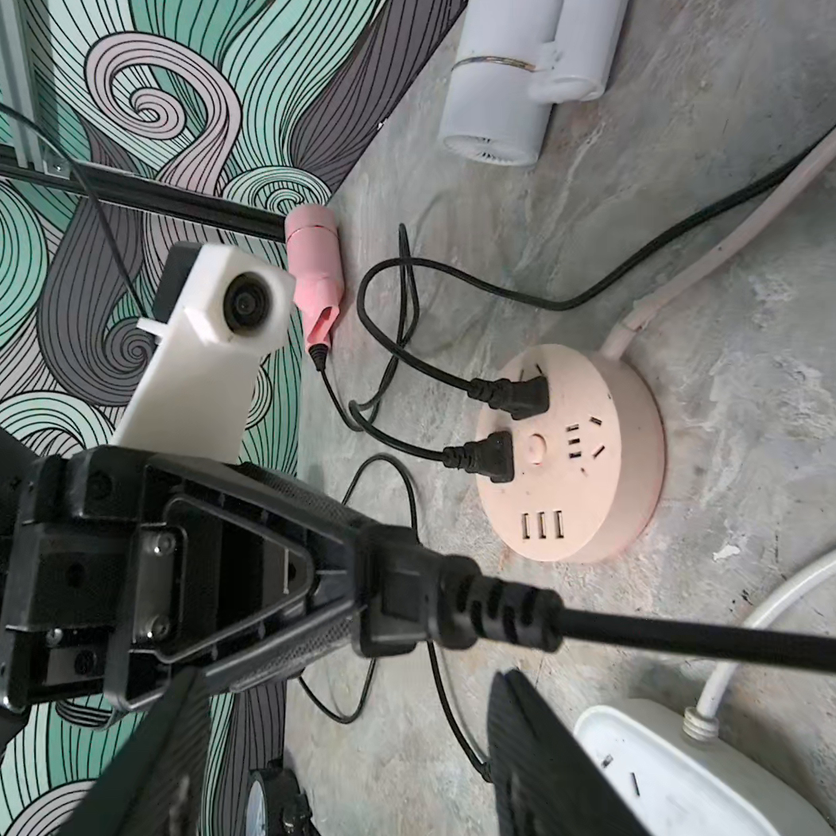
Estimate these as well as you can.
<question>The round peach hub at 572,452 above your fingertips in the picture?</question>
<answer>yes</answer>
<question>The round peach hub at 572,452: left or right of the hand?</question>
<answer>right</answer>
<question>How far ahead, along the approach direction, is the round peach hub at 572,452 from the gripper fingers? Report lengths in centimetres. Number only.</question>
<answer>16.5</answer>
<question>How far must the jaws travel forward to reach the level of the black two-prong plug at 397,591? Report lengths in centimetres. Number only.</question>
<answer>2.4</answer>
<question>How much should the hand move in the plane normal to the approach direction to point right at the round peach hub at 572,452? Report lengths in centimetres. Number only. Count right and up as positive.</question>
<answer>[11.3, -5.5]</answer>
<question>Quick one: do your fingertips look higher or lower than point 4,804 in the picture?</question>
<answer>higher</answer>
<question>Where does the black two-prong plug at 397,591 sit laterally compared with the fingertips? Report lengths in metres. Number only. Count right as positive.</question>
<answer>0.012</answer>
